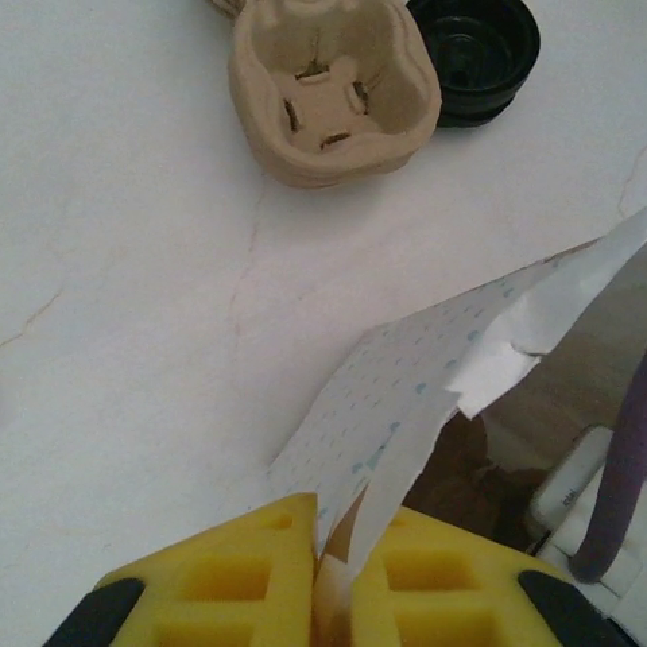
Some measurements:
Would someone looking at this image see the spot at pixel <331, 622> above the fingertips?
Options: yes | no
no
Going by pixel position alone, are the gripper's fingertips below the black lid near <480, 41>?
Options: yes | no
yes
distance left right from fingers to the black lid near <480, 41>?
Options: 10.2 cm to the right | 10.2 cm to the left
10.2 cm to the right
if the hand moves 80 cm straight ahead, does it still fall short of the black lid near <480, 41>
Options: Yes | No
No
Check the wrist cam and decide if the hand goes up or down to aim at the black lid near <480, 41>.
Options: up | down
up
